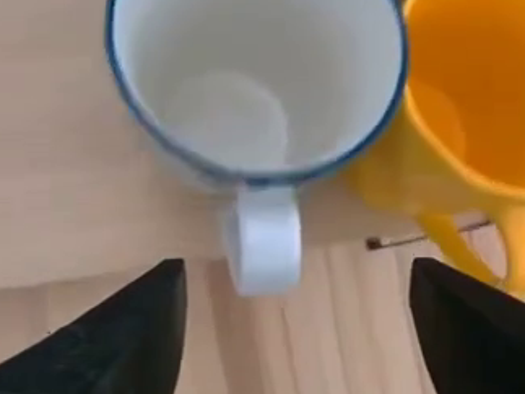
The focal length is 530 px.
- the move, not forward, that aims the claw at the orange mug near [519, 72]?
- right: 9.7 centimeters / up: 2.4 centimeters
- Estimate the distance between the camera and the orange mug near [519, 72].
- 21.4 centimeters
